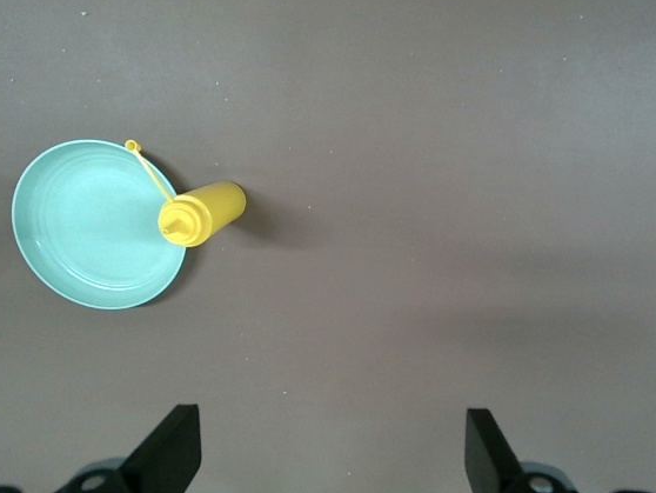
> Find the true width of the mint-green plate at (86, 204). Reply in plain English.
Just about 17.6 cm.
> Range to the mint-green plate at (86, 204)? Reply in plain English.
Looks like 53.3 cm.
